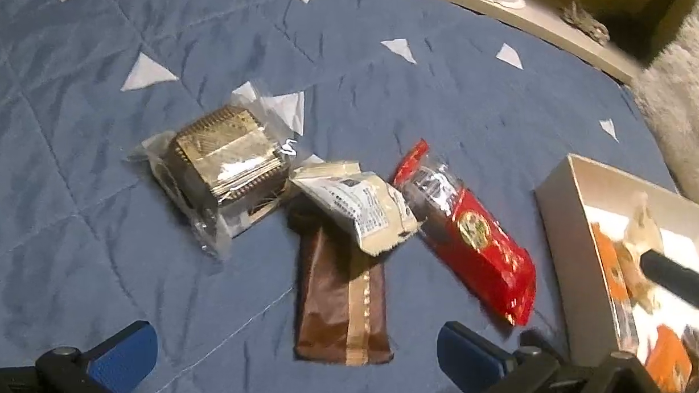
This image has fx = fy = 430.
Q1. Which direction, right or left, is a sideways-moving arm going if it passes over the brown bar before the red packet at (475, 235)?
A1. right

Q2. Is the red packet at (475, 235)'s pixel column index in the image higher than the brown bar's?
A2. yes

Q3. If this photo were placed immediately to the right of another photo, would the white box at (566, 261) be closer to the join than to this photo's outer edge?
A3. no

